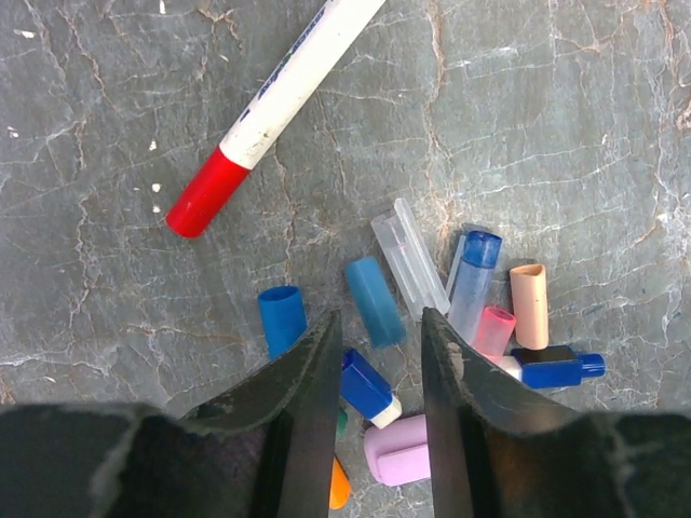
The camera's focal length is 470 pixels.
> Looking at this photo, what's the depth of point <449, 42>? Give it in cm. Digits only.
14.7
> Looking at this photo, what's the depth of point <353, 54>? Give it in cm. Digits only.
14.8
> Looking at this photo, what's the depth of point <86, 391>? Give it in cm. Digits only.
18.4
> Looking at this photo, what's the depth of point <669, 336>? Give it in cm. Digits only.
17.7
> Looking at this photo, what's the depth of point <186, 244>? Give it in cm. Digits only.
16.7
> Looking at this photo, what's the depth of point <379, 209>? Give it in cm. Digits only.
16.3
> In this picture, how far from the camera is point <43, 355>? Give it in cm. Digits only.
17.9
